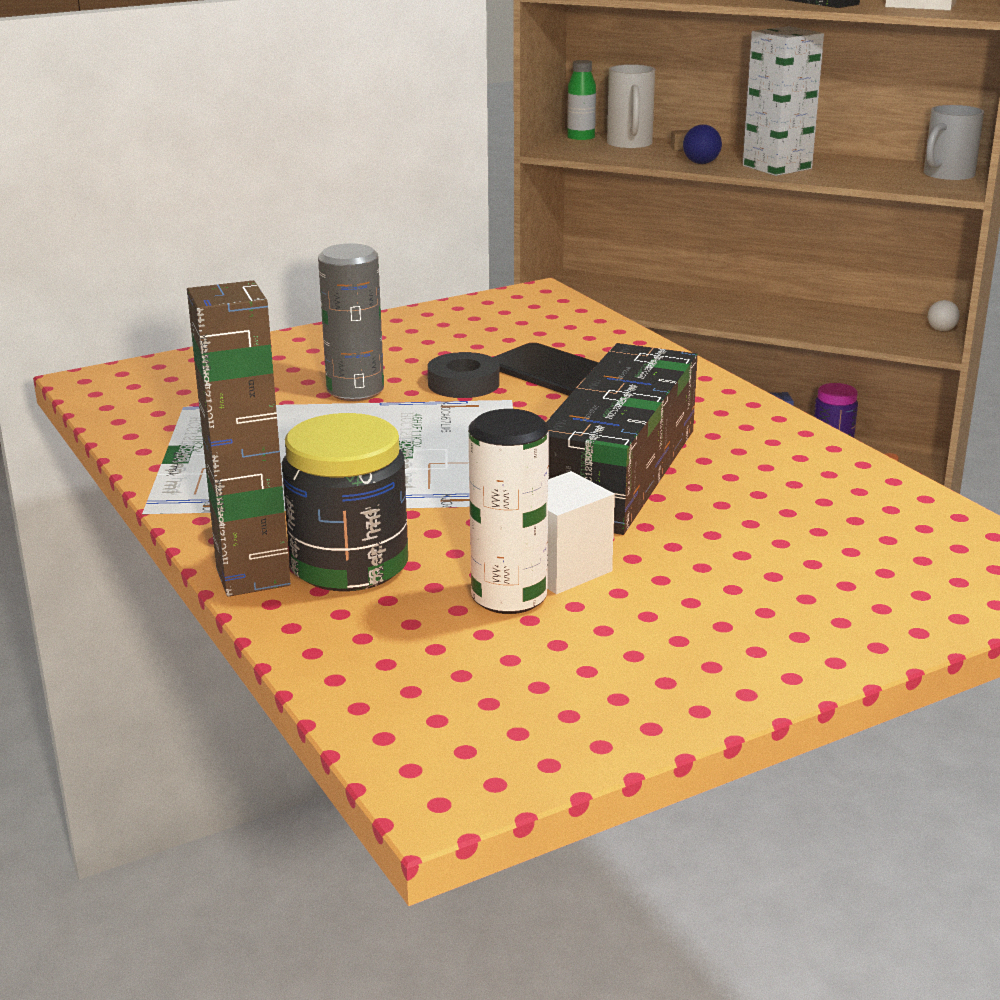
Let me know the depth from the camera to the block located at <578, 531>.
Looks like 3.4 feet.

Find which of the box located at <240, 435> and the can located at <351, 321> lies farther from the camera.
The can is farther.

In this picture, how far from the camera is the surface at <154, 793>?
6.2 feet.

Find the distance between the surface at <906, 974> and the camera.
Somewhere near 5.6 feet.

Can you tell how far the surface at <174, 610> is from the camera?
Depth: 5.9 feet.

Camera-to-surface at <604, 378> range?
About 4.0 feet from the camera.

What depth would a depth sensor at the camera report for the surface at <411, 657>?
Somewhere near 3.2 feet.

